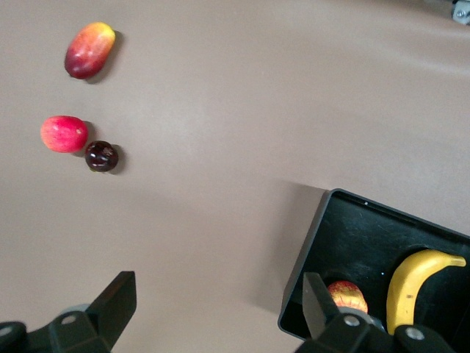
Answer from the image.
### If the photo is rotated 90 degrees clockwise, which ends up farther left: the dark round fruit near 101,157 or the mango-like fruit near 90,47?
the dark round fruit

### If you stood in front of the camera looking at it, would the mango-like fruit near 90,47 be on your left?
no

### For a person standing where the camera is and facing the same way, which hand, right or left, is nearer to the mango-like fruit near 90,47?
left

